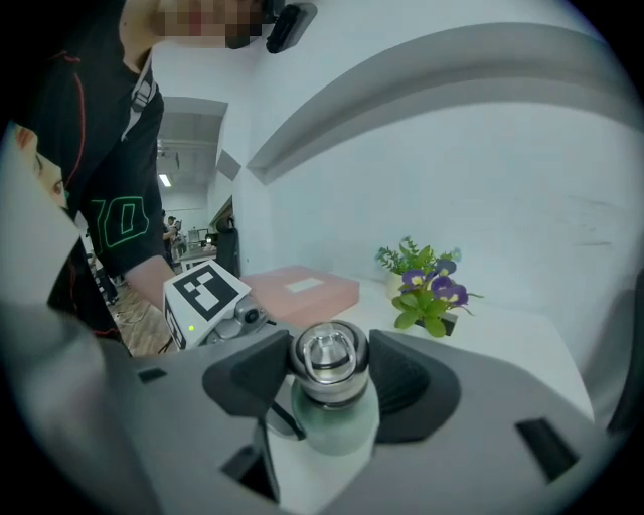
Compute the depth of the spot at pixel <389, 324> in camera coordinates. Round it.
30 centimeters.
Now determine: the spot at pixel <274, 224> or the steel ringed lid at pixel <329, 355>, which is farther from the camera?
The spot at pixel <274, 224>.
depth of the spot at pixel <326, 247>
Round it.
72 centimeters.
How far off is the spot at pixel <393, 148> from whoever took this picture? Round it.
41 centimeters.
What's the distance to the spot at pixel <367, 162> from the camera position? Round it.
49 centimeters.
